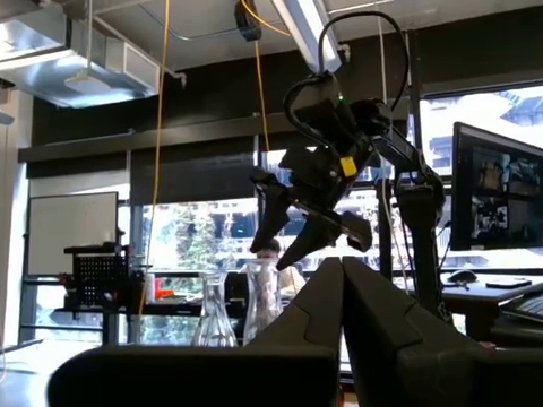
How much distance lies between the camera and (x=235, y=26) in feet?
10.469

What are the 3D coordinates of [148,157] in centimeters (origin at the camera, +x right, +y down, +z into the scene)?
(-122.2, -45.9, 379.7)

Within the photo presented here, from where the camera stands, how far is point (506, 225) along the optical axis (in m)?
1.114

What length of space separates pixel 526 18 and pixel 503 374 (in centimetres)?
386.5

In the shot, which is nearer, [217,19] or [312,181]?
[312,181]

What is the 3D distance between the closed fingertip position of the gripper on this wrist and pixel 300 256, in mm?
329

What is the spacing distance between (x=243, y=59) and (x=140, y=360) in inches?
152.09

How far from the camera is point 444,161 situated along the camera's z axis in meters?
3.053

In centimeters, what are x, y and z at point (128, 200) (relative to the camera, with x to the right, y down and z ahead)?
(-142.2, -2.7, 379.9)

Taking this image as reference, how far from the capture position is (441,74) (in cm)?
302.9

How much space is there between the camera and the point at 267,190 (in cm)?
47.0

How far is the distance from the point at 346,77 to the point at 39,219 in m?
3.337

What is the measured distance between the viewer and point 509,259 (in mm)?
2863

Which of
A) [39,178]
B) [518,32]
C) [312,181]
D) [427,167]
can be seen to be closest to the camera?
[312,181]

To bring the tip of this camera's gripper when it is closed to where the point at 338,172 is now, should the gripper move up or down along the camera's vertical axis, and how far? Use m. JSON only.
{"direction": "up", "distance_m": 0.057}

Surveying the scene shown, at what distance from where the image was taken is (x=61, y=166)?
156.83 inches

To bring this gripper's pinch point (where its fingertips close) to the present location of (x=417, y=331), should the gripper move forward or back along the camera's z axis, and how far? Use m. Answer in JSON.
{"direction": "back", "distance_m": 0.048}

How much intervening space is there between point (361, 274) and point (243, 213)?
133.77 inches

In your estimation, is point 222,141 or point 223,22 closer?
point 223,22

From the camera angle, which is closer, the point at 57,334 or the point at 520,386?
the point at 520,386

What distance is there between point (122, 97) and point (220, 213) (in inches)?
56.93

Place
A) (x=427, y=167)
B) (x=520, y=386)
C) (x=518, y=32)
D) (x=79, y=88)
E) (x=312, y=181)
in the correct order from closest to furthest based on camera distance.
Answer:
(x=520, y=386) → (x=312, y=181) → (x=427, y=167) → (x=518, y=32) → (x=79, y=88)

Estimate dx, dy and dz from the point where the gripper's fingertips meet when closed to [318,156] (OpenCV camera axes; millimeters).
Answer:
(34, -73, 306)

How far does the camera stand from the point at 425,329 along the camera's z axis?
0.201 ft

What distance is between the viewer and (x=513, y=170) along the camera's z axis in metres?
1.138

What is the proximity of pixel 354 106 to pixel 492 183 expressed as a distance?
857mm

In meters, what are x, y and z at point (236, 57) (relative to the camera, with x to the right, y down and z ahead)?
(-0.327, -1.417, 3.592)
